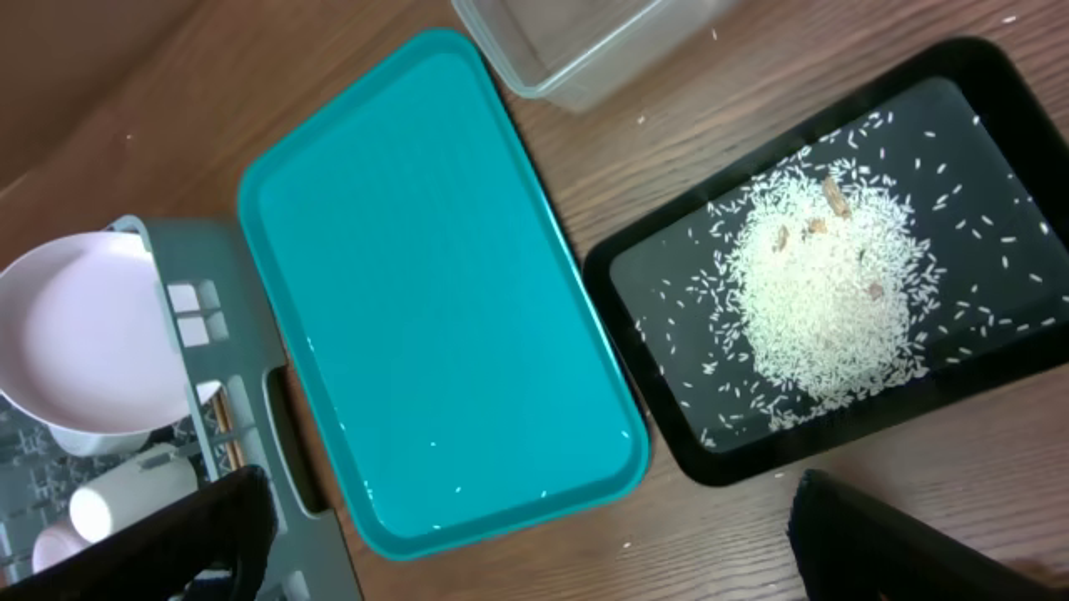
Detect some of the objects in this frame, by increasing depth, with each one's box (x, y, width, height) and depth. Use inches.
black tray: [583, 38, 486, 448]; 12.8 in
teal tray: [239, 30, 411, 529]; 18.8 in
white cup: [70, 444, 127, 99]; 20.2 in
gray dish rack: [0, 217, 361, 384]; 20.2 in

